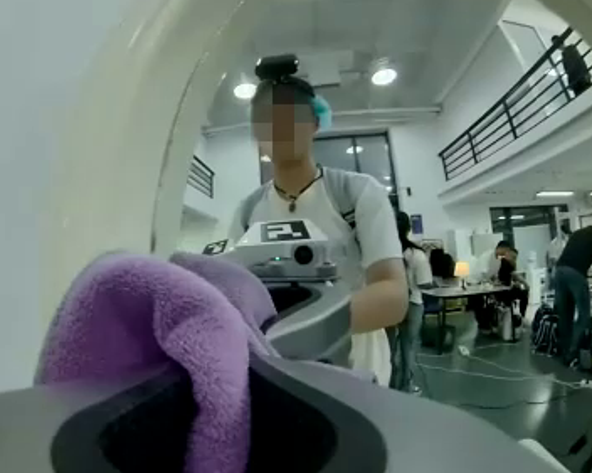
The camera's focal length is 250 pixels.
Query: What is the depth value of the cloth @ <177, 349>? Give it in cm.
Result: Approx. 7.7 cm.
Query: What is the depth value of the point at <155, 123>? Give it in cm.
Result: Approx. 10.7 cm.
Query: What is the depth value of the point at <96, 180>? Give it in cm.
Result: Approx. 9.1 cm.
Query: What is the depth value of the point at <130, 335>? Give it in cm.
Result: Approx. 8.2 cm.
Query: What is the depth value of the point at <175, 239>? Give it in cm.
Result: Approx. 13.1 cm.
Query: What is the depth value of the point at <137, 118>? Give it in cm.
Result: Approx. 9.7 cm.
